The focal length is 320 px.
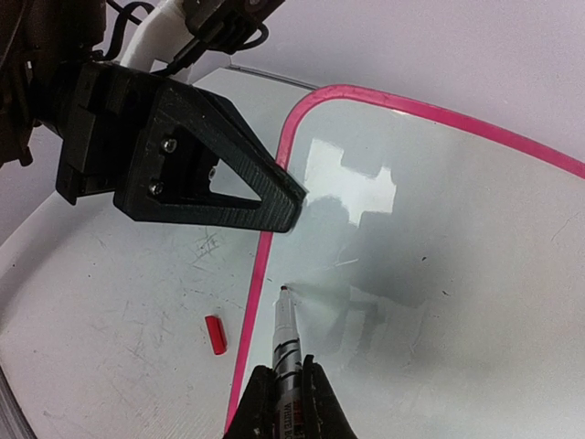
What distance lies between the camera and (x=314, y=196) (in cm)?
13.0

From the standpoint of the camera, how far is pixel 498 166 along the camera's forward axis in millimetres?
101

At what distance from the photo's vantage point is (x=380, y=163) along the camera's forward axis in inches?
4.64

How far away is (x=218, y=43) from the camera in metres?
0.135

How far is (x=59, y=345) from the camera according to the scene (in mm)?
303

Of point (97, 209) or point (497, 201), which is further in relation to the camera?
point (97, 209)

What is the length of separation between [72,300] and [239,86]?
50.7 cm

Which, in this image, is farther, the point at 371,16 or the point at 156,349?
the point at 371,16

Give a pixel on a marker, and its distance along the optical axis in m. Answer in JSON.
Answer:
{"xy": [288, 334], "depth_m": 0.107}

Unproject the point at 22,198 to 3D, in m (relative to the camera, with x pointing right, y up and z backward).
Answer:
(-0.486, 0.039, -0.441)

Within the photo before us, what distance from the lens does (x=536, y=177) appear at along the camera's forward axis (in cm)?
9.5

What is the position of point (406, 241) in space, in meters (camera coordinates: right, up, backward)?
(0.048, -0.009, -0.120)

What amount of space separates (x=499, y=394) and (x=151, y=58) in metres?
0.237

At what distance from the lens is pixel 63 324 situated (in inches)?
12.61

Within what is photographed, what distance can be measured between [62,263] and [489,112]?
699mm

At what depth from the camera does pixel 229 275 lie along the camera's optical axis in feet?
1.151

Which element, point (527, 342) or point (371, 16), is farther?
point (371, 16)

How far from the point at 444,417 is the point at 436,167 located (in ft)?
0.407
